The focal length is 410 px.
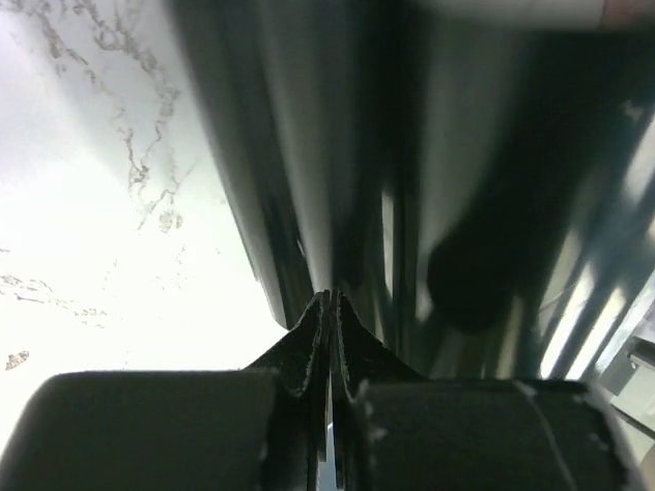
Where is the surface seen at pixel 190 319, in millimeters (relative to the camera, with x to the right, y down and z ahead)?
(-84, 45, 249)

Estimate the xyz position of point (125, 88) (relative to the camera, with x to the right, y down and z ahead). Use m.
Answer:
(-0.083, -0.065, 0.168)

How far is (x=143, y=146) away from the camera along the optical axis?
184 millimetres

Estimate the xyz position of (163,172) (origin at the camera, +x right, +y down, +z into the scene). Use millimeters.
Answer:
(-78, -35, 195)

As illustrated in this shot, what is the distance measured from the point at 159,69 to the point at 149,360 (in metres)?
0.164

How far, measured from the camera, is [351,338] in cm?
9.8

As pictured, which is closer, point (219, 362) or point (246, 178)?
point (246, 178)

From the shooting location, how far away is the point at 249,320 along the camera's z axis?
286mm

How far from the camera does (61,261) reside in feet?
0.598

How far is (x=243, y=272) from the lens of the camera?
260 mm

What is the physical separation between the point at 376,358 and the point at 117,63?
0.154 m

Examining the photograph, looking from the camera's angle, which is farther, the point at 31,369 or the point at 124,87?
the point at 31,369

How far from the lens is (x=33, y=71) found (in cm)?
14.6

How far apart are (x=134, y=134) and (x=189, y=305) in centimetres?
10.7

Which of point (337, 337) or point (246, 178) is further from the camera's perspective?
point (246, 178)

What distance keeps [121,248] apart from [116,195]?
0.091ft

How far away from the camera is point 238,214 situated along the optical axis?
0.736 ft

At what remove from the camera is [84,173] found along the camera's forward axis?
0.172 m

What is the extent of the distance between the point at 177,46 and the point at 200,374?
17.6cm

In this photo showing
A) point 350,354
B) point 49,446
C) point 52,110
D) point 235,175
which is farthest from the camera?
point 235,175

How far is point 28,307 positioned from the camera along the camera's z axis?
0.182m

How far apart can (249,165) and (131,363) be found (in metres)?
0.136

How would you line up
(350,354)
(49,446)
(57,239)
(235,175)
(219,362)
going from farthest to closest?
1. (219,362)
2. (235,175)
3. (57,239)
4. (350,354)
5. (49,446)
